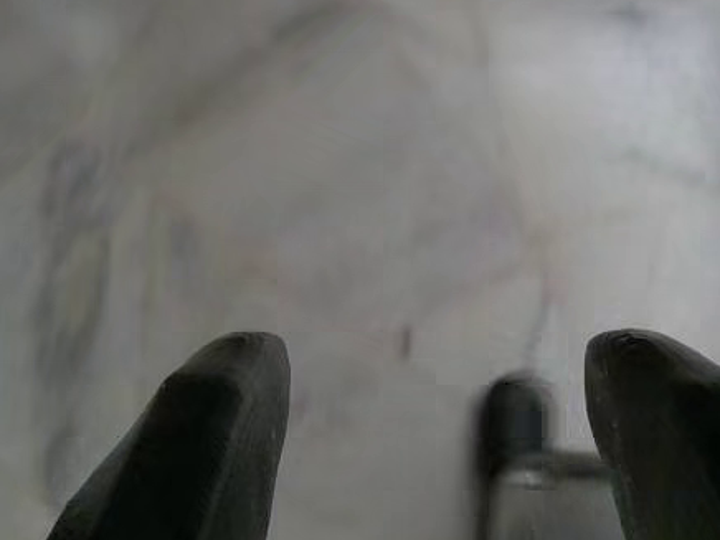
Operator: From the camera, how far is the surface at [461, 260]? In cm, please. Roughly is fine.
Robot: 69 centimetres
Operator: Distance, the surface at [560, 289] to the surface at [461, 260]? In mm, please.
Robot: 105 millimetres
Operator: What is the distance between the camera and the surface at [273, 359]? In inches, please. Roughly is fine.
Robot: 4 inches
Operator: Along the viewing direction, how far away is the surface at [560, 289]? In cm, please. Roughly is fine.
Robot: 67 centimetres
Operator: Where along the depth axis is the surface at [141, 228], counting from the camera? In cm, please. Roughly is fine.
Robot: 75 centimetres
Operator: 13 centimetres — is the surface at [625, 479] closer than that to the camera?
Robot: yes
